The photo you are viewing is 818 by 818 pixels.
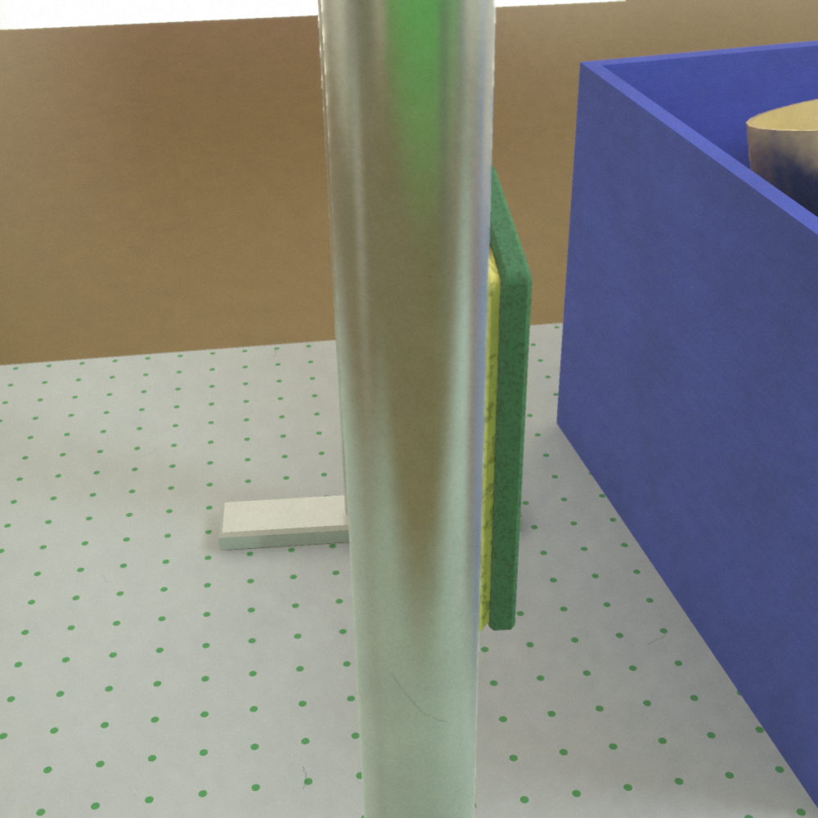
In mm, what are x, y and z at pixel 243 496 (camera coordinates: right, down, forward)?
(-93, 49, 650)

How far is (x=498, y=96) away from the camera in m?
3.827

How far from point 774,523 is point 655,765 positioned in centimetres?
11.4

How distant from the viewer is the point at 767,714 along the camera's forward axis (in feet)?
1.630

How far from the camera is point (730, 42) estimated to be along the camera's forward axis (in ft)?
14.239

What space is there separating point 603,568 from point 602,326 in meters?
0.127

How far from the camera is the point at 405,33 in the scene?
17.0 cm

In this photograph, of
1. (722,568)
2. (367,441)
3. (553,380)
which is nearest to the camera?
(367,441)

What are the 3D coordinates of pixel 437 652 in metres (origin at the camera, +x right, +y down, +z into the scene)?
(0.006, 0.050, 0.237)

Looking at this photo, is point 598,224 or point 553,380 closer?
point 598,224

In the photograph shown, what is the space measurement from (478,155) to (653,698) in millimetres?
386

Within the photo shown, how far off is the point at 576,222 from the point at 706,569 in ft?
0.670

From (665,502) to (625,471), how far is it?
4.7 centimetres

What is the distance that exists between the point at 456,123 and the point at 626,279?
408mm

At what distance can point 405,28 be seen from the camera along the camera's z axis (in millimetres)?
169

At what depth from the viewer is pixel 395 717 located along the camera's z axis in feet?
0.813

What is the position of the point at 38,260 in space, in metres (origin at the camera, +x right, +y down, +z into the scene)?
(-0.896, -0.359, 2.795)

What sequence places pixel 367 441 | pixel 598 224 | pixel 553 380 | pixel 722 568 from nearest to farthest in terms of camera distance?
1. pixel 367 441
2. pixel 722 568
3. pixel 598 224
4. pixel 553 380

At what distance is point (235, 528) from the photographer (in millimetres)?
606

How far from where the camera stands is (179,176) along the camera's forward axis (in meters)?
3.253

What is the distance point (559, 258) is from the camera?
2.768 metres

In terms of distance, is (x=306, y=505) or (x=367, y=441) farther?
(x=306, y=505)
